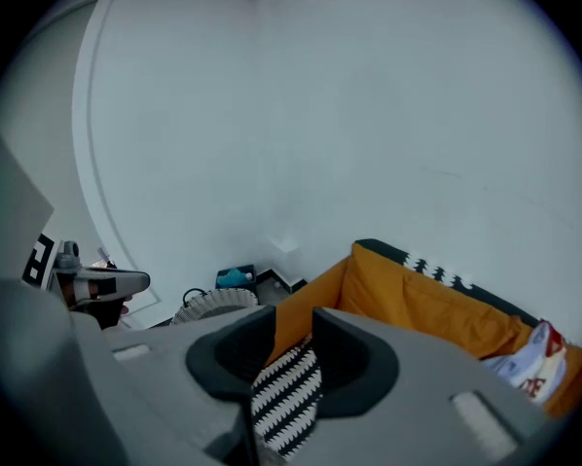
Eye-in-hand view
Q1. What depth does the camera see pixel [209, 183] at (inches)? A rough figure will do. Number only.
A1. 29

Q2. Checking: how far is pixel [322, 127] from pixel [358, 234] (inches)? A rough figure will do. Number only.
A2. 19

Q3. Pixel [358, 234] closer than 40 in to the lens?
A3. Yes

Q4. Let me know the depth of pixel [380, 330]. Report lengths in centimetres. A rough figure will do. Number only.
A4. 6

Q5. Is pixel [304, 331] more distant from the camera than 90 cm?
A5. No

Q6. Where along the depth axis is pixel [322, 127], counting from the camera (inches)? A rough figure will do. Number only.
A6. 21

